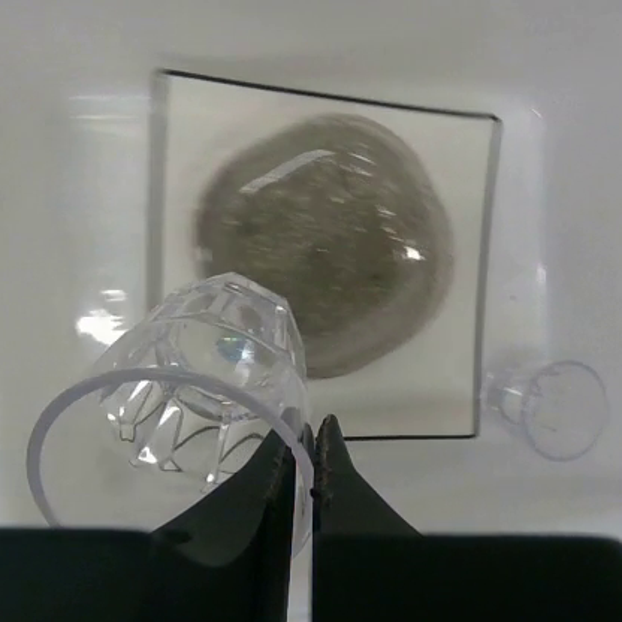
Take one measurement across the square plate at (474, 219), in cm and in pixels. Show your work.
True span ≈ 22.7 cm
Edges: (149, 246), (485, 271)
Span in the image = √((485 - 149)² + (271 - 246)²) = 337 px
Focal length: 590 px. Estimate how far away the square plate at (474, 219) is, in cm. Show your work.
Depth = focal length · true span / span in the image = 590 · 22.7 / 337 = 39.7 cm
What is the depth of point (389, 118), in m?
0.38
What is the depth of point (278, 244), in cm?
35.9
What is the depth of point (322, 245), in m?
0.37
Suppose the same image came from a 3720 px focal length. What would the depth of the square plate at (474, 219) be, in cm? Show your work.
Depth = focal length · true span / span in the image = 3720 · 22.7 / 337 = 250.6 cm
